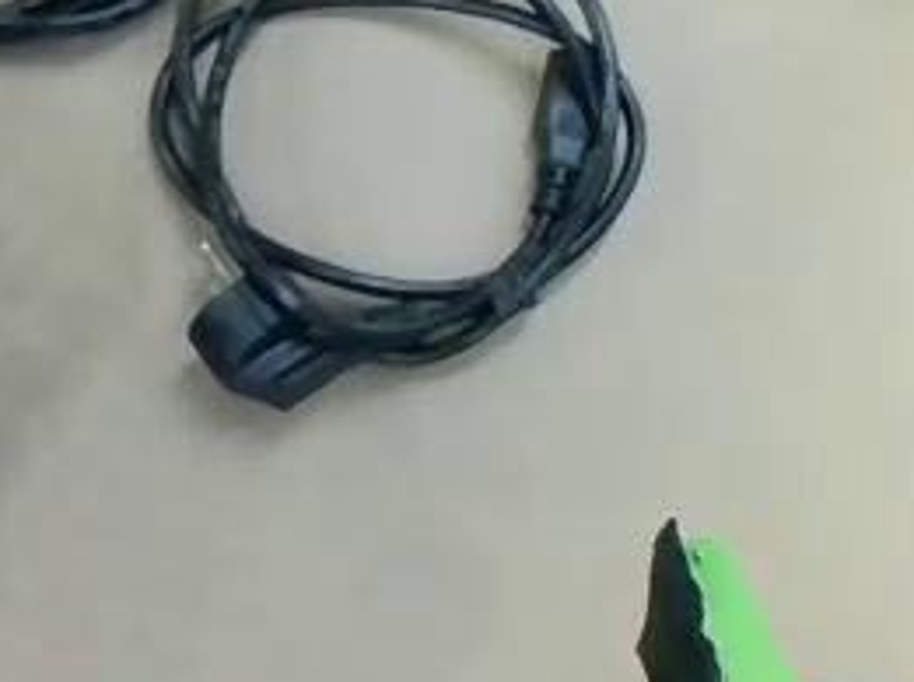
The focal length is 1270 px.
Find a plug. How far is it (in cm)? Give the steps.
Position in the image: (257, 347)
Endpoints: (203, 305), (311, 393)
Apparent span = sqrt((311 - 203)^2 + (393 - 305)^2) = 139 px
True span ≈ 4.2 cm
Depth = focal length * true span / apparent span = 1270 * 4.2 / 139 = 38.4 cm
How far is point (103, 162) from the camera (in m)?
0.415
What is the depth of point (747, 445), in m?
0.397
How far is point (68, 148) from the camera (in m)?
0.416
